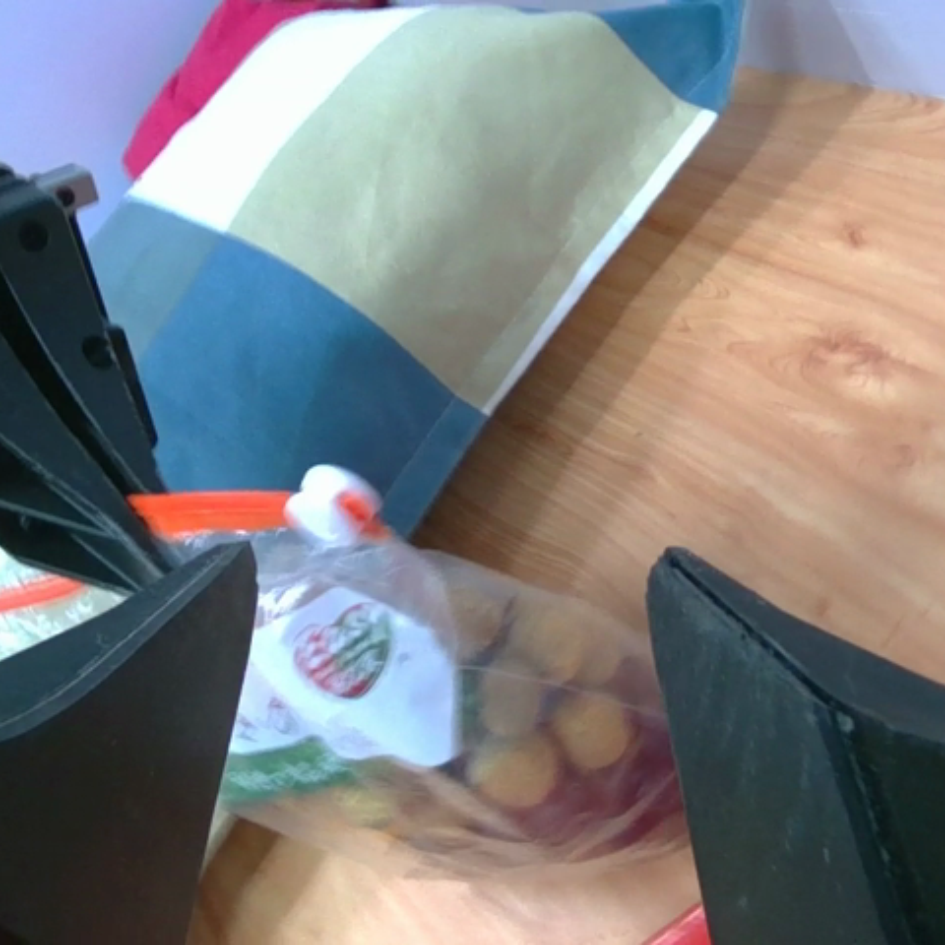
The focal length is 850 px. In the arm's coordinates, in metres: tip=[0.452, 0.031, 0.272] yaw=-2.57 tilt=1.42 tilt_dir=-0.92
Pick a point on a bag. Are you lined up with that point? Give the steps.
Bag: pixel (402, 660)
Where the gripper would land, going straight down: (756, 787)
Error right in the picture: about -0.041 m
Error up in the picture: about 0.003 m
Picture right, in the arm's axes = (cos(yaw), sin(yaw)) = (cos(-2.57), sin(-2.57)) = (-0.841, -0.541)
Picture up, in the arm's axes = (-sin(yaw), cos(yaw)) = (0.541, -0.841)
Move = error right * picture right + error up * picture up = -0.041 * (-0.841, -0.541) + 0.003 * (0.541, -0.841) = (0.036, 0.020) m
Goal = tip + move = (0.452, 0.031) + (0.036, 0.020) = (0.488, 0.051) m
Length of the move = sqrt(0.036^2 + 0.020^2) = 0.041 m
Lined up (within 0.02 m)? 0.041 >= 0.02, so no
